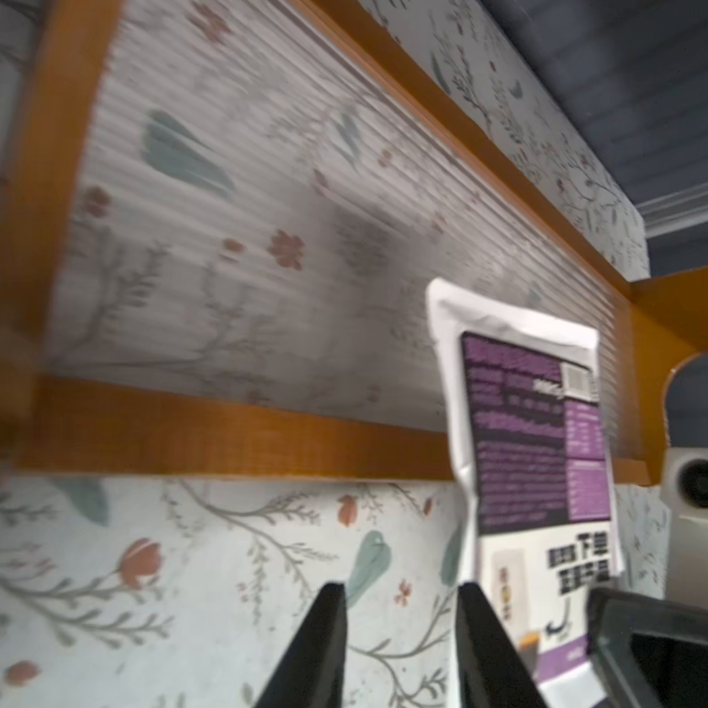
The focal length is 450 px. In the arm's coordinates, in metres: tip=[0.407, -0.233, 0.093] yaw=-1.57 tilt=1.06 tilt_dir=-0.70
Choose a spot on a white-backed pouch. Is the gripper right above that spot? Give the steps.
White-backed pouch: at (517, 358)
Spot straight below the gripper: (215, 562)
Gap right in the picture: about 0.057 m
Gap up in the picture: about 0.060 m
Picture right, in the arm's axes = (cos(yaw), sin(yaw)) = (cos(-1.57), sin(-1.57)) = (0.001, -1.000)
Picture up, in the arm's axes = (-sin(yaw), cos(yaw)) = (1.000, 0.001)
Move = gap right * picture right + gap up * picture up = 0.057 * (0.001, -1.000) + 0.060 * (1.000, 0.001) = (0.060, -0.057) m
Target = tip + move = (0.407, -0.233) + (0.060, -0.057) = (0.467, -0.290) m
Distance to move = sqrt(0.060^2 + (-0.057)^2) = 0.083 m
Lined up (within 0.02 m)? 0.083 >= 0.02, so no
